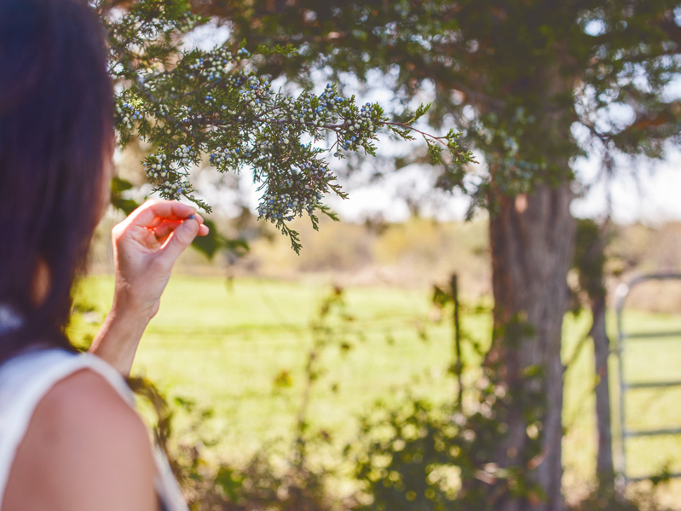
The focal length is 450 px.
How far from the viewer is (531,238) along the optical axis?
2792 millimetres

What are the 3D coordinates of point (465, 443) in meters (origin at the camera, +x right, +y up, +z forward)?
(0.67, -1.00, 2.42)

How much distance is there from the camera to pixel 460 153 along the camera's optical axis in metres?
1.00

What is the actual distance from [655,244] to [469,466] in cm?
964

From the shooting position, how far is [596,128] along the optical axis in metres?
2.02

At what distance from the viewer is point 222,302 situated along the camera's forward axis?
11.4 m

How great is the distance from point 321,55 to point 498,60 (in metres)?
1.00

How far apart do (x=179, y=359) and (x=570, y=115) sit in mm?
7099

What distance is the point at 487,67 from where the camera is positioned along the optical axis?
2.30 meters

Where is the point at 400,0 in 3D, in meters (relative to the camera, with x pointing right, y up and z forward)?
(0.24, 1.04, 1.84)

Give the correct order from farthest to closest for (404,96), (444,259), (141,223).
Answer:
(444,259) → (404,96) → (141,223)

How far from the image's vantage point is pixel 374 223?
4.01m

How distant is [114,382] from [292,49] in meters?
0.84

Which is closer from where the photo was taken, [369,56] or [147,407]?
[369,56]

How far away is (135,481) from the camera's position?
0.53m

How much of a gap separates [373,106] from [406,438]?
6.43ft

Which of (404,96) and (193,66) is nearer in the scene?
(193,66)

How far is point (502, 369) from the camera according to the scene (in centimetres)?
275

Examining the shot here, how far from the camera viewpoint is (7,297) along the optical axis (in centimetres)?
55

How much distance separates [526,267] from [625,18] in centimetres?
137

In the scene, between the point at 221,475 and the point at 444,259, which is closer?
the point at 221,475

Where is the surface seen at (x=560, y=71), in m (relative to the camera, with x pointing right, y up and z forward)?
(1.04, 0.87, 2.16)

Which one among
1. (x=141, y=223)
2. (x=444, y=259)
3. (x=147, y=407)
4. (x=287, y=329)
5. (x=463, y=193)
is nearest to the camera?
(x=141, y=223)
